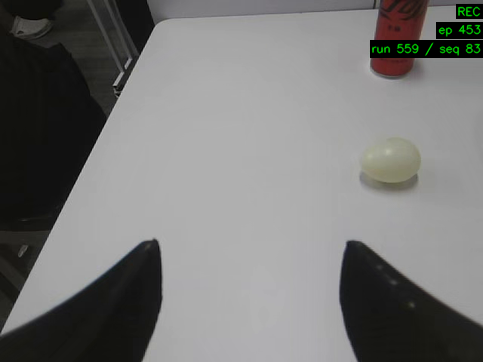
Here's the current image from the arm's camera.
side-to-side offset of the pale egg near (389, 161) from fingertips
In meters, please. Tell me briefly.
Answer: From here, 0.134 metres right.
